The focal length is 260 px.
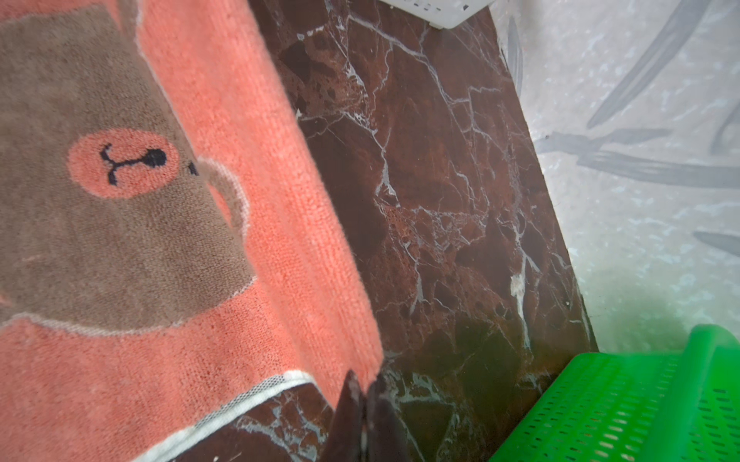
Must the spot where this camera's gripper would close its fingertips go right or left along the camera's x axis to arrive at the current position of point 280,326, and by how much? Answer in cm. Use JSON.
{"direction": "left", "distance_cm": 4.2}

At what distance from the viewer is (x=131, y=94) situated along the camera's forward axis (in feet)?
0.44

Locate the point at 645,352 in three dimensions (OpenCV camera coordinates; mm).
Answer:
(312, 122, 284)

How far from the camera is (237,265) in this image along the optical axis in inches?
5.65

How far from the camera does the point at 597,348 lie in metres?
0.29

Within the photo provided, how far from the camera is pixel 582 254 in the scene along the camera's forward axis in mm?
318

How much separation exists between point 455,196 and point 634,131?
205 mm

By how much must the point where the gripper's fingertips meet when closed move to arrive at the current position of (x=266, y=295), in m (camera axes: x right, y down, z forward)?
(-0.050, -0.018, 0.047)

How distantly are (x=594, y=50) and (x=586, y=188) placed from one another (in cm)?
13.8

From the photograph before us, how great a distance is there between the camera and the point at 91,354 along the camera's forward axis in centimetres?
11.6

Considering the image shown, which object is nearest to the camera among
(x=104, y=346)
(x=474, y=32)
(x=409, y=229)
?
(x=104, y=346)

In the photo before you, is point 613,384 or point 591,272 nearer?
point 613,384

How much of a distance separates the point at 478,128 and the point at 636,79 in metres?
0.15

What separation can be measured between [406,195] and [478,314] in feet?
0.38

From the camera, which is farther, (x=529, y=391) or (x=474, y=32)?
(x=474, y=32)

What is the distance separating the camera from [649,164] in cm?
26.0

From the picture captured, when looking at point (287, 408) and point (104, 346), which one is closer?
point (104, 346)

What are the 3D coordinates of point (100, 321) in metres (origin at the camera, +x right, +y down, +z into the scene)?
(-0.119, 0.038, 0.119)

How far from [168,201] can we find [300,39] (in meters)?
0.15

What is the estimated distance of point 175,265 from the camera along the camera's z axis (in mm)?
134

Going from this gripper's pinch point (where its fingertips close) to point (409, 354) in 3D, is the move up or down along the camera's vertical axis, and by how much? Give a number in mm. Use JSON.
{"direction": "down", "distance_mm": 32}

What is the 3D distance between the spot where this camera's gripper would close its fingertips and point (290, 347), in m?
0.06

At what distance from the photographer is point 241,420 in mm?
139

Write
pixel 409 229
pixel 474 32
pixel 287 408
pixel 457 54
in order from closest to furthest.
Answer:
pixel 287 408 → pixel 409 229 → pixel 457 54 → pixel 474 32

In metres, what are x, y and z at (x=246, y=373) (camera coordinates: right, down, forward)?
(-0.060, 0.070, 0.137)

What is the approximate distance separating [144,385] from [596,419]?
10.69 inches

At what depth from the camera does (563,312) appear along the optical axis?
275mm
